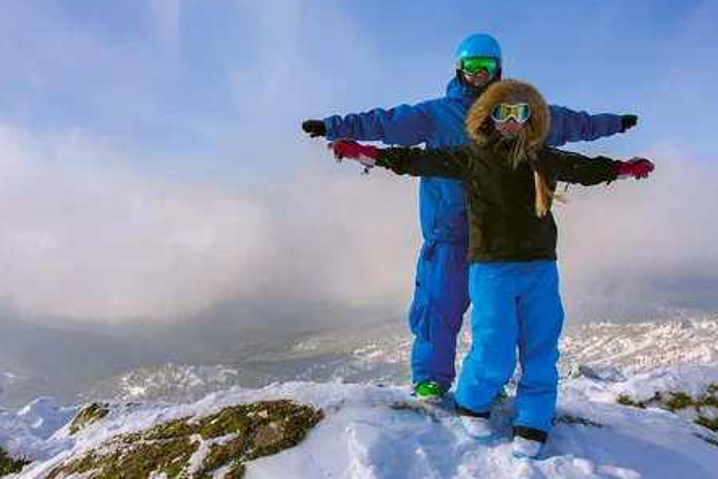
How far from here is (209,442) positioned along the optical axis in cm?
486

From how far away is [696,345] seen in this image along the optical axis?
68489 mm

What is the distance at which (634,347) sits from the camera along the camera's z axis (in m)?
74.5

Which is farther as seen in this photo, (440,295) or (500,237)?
(440,295)

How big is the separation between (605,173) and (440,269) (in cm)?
209

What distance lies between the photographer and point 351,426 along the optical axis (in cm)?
475

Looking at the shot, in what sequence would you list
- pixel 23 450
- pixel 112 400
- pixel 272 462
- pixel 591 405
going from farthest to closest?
pixel 112 400, pixel 23 450, pixel 591 405, pixel 272 462

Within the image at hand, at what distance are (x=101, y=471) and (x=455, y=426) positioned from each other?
11.6 ft

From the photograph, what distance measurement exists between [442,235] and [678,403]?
5602 millimetres

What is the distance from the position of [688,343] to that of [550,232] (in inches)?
3038

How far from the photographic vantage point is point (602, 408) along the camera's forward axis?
6.36 metres

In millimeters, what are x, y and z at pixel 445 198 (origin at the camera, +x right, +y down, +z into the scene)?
(1038, -503, 6394)

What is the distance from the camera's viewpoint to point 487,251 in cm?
518

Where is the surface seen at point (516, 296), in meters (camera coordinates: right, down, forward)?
(1.53, 0.56, 5.23)

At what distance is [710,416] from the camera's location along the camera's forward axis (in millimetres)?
8717

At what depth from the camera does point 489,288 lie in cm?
518

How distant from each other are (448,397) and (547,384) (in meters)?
1.13

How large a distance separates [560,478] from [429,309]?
2.60m

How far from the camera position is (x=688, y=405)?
29.3ft

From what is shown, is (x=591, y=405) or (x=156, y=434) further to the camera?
(x=591, y=405)

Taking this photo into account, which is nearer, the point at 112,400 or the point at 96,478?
the point at 96,478

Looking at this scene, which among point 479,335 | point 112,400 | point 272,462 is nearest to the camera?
point 272,462

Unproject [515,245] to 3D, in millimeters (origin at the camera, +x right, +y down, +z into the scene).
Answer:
(1490, 53, 5130)
